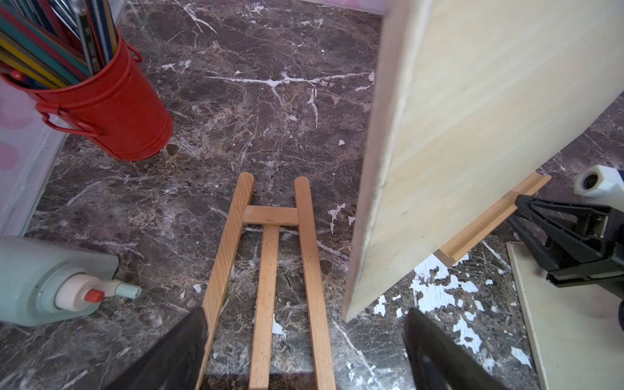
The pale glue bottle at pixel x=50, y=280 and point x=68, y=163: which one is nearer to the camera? The pale glue bottle at pixel x=50, y=280.
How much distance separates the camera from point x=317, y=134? Around 33.2 cm.
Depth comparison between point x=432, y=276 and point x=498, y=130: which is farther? Point x=432, y=276.
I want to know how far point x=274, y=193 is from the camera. Around 29.5 cm.
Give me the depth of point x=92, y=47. Around 16.8 cm.
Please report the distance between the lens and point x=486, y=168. Around 14.1 cm.
